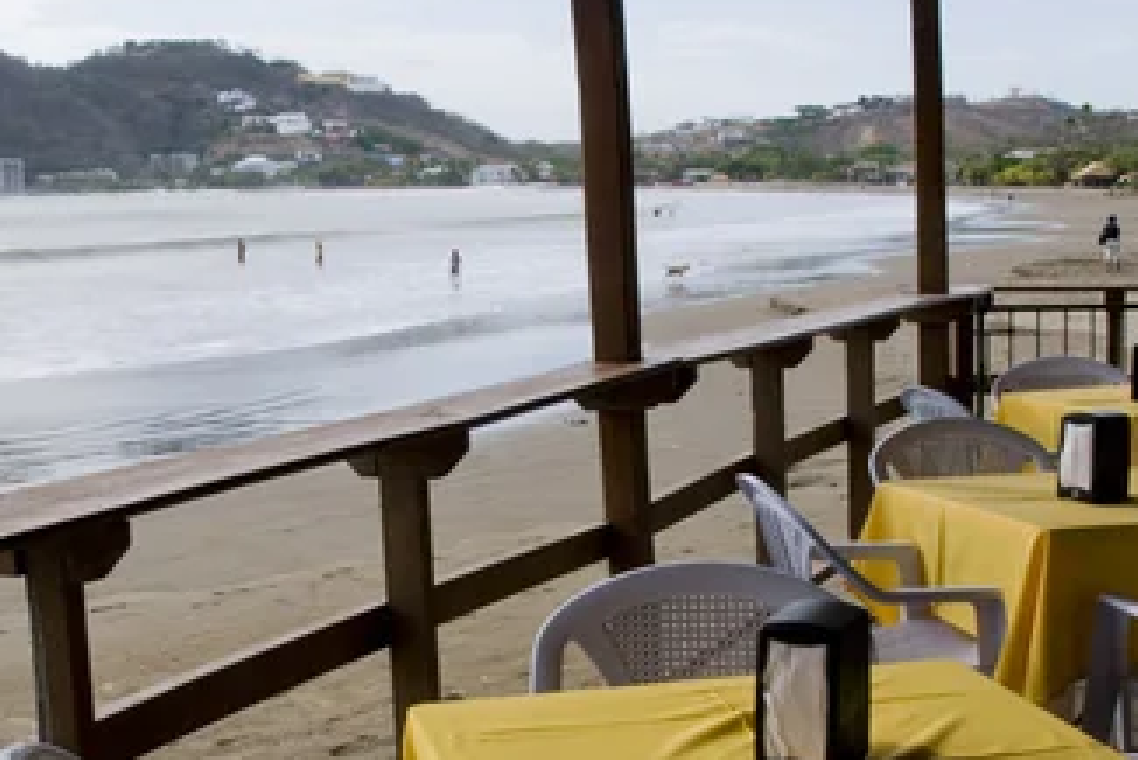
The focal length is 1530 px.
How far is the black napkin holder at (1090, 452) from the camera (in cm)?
290.8
